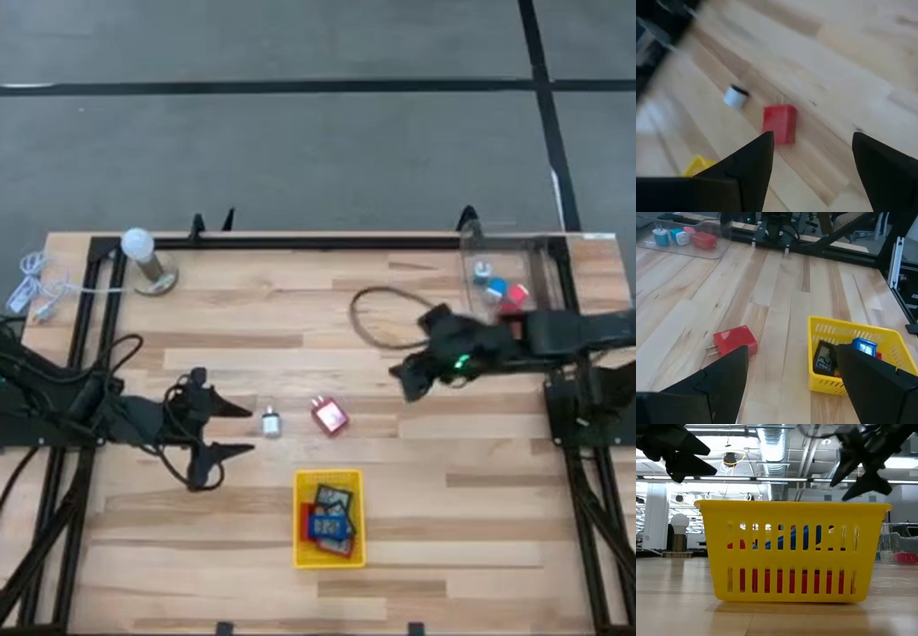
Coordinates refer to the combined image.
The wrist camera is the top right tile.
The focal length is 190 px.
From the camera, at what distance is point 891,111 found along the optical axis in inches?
8.64

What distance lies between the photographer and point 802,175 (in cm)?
26.2

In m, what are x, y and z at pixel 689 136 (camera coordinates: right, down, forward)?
(-0.182, 0.064, 0.416)

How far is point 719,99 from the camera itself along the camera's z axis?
0.394 m

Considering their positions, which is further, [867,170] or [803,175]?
[803,175]

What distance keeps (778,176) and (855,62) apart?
7.85 inches

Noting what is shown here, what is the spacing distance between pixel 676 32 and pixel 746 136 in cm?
38.5

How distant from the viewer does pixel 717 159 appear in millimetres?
356

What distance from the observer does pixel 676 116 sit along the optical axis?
45.8cm

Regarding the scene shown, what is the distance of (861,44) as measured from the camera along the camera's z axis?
10.27 inches

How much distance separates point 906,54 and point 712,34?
0.409 metres

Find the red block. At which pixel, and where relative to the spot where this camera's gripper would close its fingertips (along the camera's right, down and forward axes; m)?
(778, 123), offset (-0.018, 0.005, 0.162)

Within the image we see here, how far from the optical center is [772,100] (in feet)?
1.058

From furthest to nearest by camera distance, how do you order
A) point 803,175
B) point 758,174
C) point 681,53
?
point 681,53 > point 803,175 > point 758,174

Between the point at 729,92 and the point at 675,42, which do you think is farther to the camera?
the point at 675,42

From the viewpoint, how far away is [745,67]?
0.377 metres

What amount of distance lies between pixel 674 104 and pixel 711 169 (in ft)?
1.527

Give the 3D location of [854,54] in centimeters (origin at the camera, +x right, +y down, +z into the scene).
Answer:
(11.1, -7.4, 26.3)
